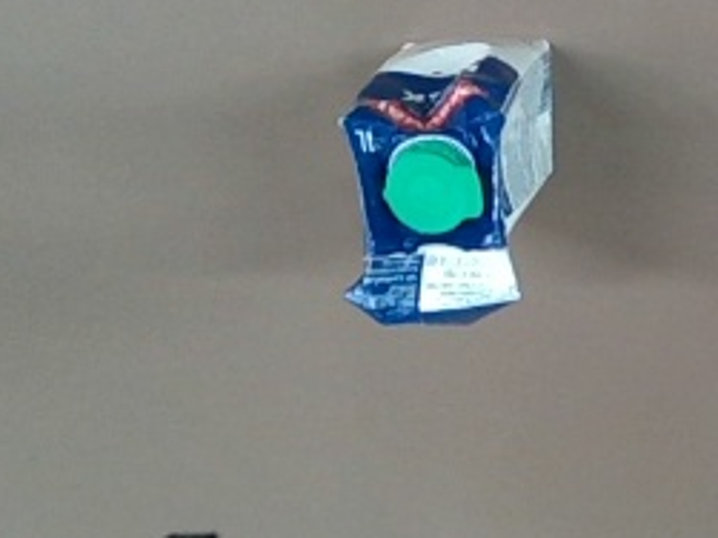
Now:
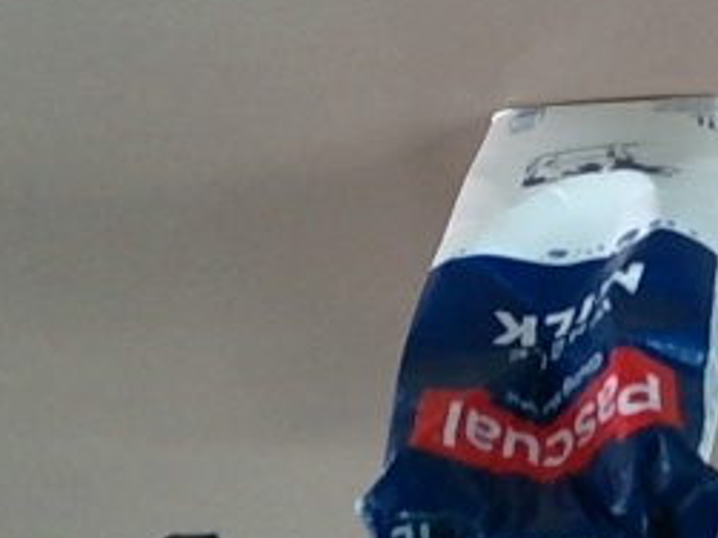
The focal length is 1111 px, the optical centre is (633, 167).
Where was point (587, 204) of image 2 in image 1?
[452, 54]
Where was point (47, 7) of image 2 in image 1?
out of view
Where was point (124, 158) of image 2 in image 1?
[167, 66]
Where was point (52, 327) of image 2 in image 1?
[100, 182]
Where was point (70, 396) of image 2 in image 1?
[104, 233]
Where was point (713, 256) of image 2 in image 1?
[517, 76]
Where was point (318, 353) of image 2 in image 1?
[278, 204]
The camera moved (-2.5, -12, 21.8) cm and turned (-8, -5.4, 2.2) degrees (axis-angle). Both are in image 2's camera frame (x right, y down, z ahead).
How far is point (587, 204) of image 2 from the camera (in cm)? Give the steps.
Same point in image 1: (452, 54)
Lens distortion: small
Corrected for the turn = (452, 54) rotated by (8, 5.4, -2.2) degrees = (548, -99)
Disparity in y = -99 - 204 = -303 px
Pixels from centre = -99 - 167 = -266 px
Depth = (focal length * move down - pixels from centre * move ahead) / disparity = (1111 * (-12) - (-266) * 21.8) / (-303) = (-13332 - (-5798.8)) / (-303) = -7533.2 / (-303) = 24.9 cm
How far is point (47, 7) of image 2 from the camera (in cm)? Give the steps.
Same point in image 1: out of view, so can't triangulate
Estimated depth ~ 33.4 cm
